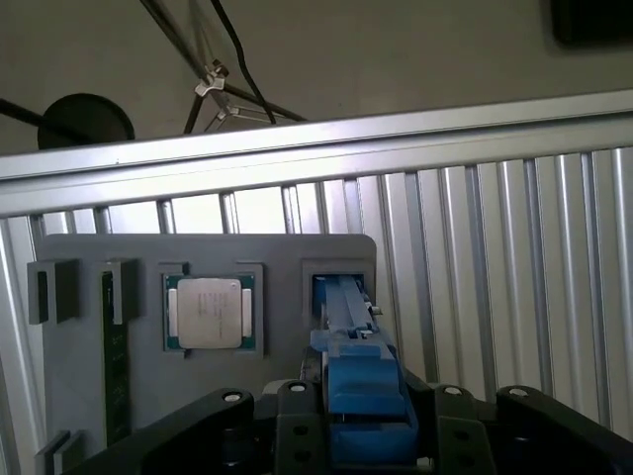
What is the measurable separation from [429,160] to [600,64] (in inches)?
47.67

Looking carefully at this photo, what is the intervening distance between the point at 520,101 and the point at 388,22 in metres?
0.96

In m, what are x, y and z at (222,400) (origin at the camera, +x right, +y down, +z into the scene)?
(-0.026, 0.044, 0.109)

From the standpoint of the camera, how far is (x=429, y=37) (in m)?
1.09

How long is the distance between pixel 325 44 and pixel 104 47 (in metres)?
0.59

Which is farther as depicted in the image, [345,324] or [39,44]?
[39,44]

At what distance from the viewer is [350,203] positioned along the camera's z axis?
262 millimetres

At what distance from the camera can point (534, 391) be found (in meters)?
0.11

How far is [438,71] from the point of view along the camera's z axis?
108.6 centimetres

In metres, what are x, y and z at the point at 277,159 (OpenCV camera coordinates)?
(-0.025, -0.054, 0.256)

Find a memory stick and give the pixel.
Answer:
(113, 356)

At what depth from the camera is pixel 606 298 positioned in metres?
0.27

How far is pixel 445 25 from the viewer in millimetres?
1091

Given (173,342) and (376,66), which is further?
(376,66)

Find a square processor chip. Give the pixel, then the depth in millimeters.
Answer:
[207,311], 230 millimeters

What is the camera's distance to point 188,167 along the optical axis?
0.828 ft

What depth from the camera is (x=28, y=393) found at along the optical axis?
0.802 feet

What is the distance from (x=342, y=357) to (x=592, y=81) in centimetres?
135.4

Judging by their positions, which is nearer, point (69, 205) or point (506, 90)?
point (69, 205)
